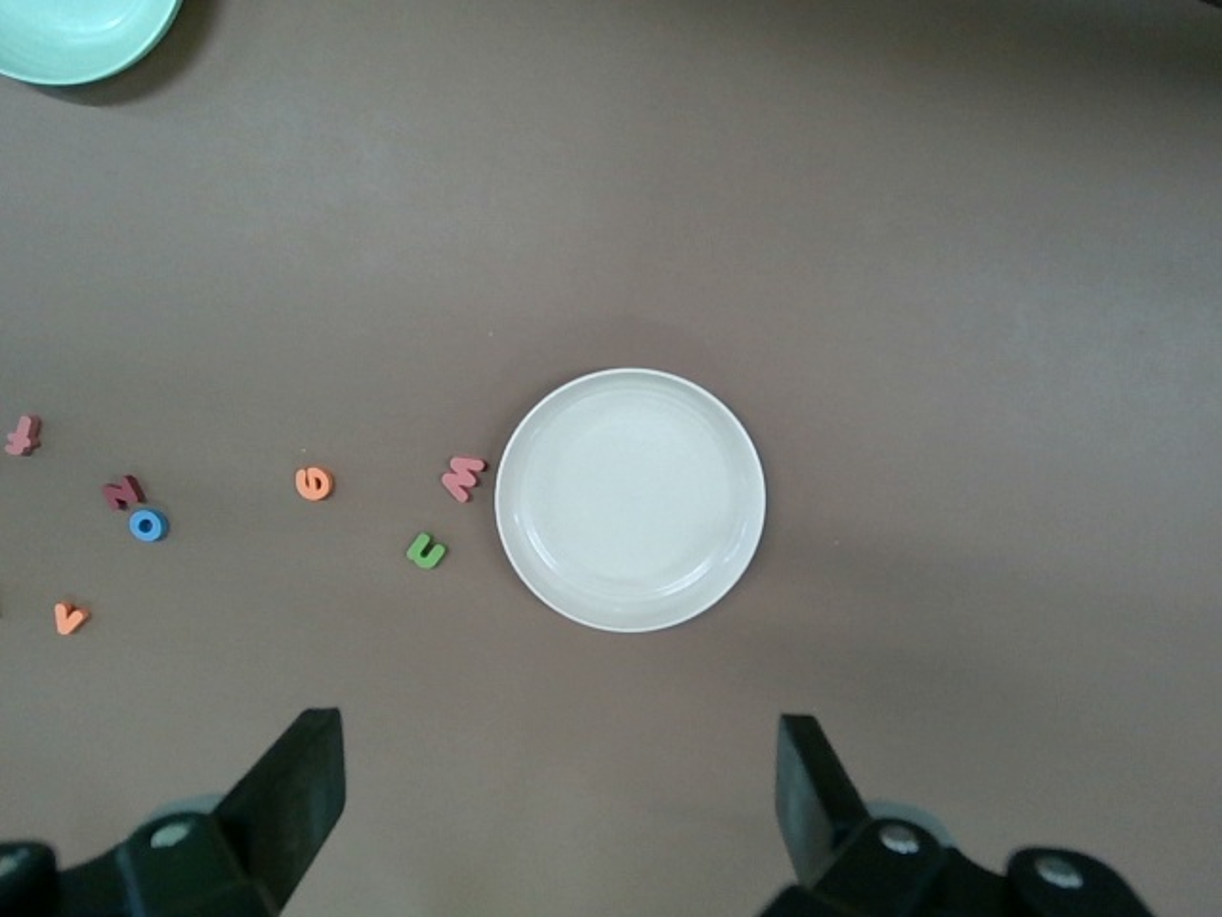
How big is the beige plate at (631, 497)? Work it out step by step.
True size ≈ 19.8 cm
Edges: (495, 501), (764, 501)
Size in the image = 764 - 495 = 269 px
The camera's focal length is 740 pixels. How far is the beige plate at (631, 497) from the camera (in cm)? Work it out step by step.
Depth = focal length * true size / size in the image = 740 * 19.8 / 269 = 54.5 cm
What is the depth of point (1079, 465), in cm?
55.4
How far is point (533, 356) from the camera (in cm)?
54.9
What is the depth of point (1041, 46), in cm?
50.5
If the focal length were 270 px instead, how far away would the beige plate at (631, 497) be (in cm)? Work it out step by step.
Depth = focal length * true size / size in the image = 270 * 19.8 / 269 = 19.9 cm
